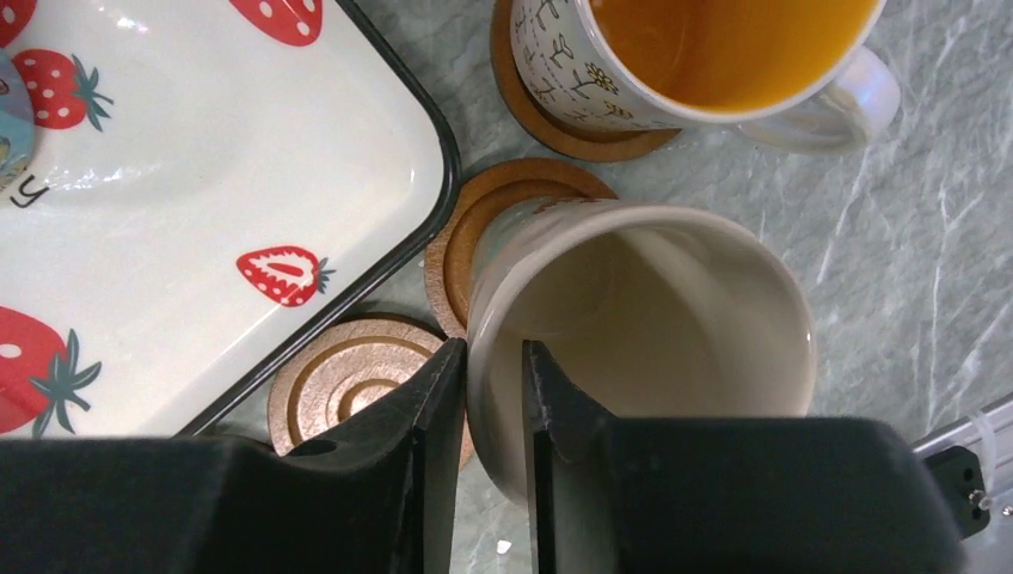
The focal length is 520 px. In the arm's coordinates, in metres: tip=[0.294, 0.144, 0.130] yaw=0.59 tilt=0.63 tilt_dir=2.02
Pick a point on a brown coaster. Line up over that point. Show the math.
Brown coaster: at (519, 179)
Spot straight below the gripper: (495, 349)
Gap right in the image ≈ 0.018 m
Gap up in the image ≈ 0.042 m
Image right, in the arm's axes = (cos(yaw), sin(yaw)) = (cos(0.59), sin(0.59)) = (0.831, 0.556)
Image up, in the arm's axes = (-sin(yaw), cos(yaw)) = (-0.556, 0.831)
Move = gap right × image right + gap up × image up = 0.018 × (0.831, 0.556) + 0.042 × (-0.556, 0.831) = (-0.008, 0.045) m
Goal = tip + move = (0.294, 0.144) + (-0.008, 0.045) = (0.286, 0.189) m
Distance to move = √((-0.008)² + 0.045²) = 0.046 m
Lined up before the move (within 0.02 m)? 0.046 ≥ 0.02, so no
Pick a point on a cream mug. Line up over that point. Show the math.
Cream mug: at (656, 295)
Spot straight below the gripper: (495, 349)
Gap right in the image ≈ 0.066 m
Gap up in the image ≈ 0.000 m
Image right, in the arm's axes = (cos(yaw), sin(yaw)) = (cos(0.59), sin(0.59)) = (0.831, 0.556)
Image up, in the arm's axes = (-sin(yaw), cos(yaw)) = (-0.556, 0.831)
Move = gap right × image right + gap up × image up = 0.066 × (0.831, 0.556) + 0.000 × (-0.556, 0.831) = (0.055, 0.037) m
Goal = tip + move = (0.294, 0.144) + (0.055, 0.037) = (0.349, 0.181) m
Distance to move = √(0.055² + 0.037²) = 0.066 m
Lined up before the move (within 0.02 m)? 0.066 ≥ 0.02, so no
